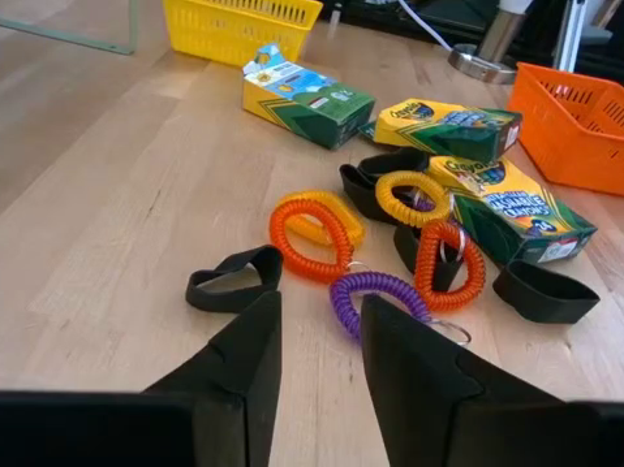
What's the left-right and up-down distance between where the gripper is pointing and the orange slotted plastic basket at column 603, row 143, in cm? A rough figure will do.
30 centimeters to the right and 0 centimeters up, then it's aligned.
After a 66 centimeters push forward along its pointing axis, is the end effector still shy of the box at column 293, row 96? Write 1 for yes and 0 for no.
0
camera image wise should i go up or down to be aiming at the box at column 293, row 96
Needs to go up.
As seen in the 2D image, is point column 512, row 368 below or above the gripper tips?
In the 2D image, point column 512, row 368 is below the gripper tips.
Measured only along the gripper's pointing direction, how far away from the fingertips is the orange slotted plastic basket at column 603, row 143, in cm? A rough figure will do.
32 centimeters from the fingertips.
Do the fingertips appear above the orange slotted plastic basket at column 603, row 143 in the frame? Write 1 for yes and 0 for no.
0.
